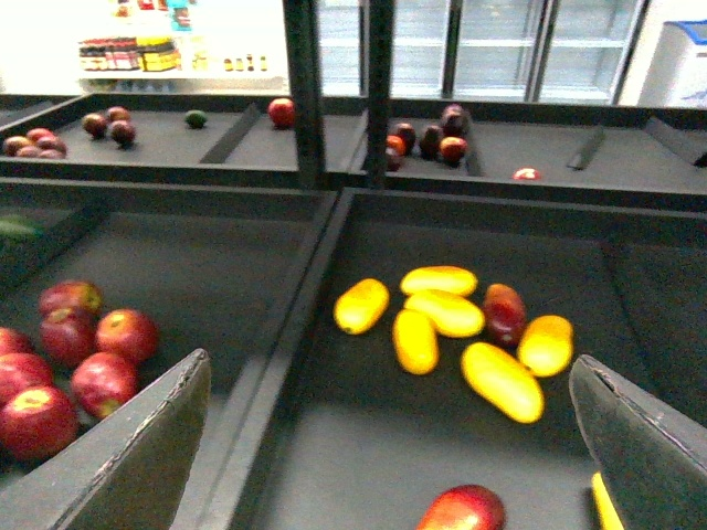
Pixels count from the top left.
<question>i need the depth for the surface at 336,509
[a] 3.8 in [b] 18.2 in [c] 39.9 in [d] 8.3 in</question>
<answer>[b]</answer>
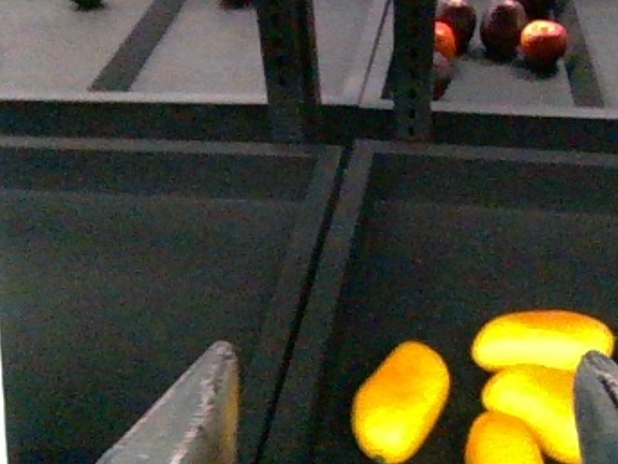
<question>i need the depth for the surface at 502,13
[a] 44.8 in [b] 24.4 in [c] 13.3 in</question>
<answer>[a]</answer>
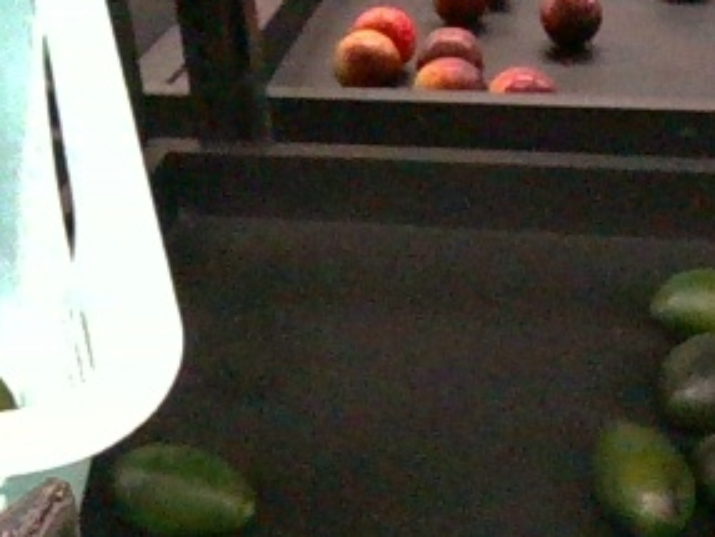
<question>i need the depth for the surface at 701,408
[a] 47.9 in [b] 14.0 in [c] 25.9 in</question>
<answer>[c]</answer>
